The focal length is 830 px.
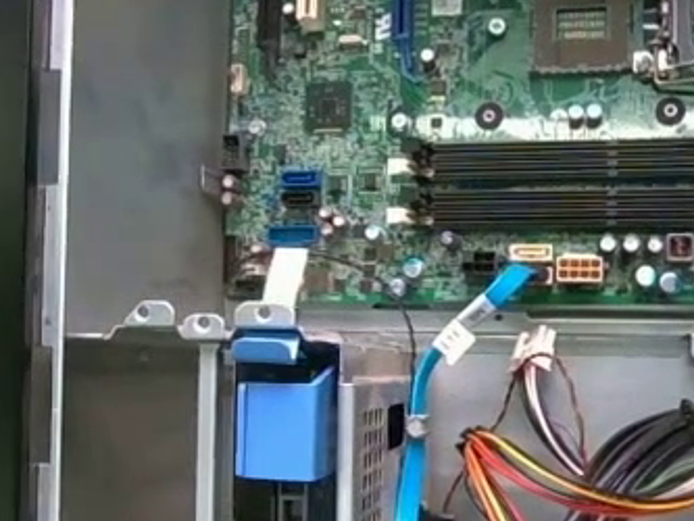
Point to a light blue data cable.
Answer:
[419,467]

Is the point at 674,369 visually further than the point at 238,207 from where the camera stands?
No

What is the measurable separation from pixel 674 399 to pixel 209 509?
8.12 inches

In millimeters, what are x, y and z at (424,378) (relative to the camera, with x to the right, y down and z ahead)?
(29, 44, 303)

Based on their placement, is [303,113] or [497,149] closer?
[497,149]

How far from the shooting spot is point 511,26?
362 mm

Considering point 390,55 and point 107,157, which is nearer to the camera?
point 107,157

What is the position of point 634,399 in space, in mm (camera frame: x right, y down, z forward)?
(122, 59, 338)

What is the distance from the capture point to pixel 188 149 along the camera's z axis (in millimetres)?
363

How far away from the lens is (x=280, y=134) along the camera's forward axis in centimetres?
38.5

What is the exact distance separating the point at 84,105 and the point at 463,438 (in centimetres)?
18.5

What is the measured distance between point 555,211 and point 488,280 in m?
0.040

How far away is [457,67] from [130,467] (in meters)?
0.214

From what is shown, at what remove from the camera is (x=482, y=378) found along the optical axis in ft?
1.164

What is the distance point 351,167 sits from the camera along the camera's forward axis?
1.226 feet

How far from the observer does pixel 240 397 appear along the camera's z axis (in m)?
0.224

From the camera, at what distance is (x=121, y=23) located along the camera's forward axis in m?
0.319

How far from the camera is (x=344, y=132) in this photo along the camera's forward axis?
37.6 cm
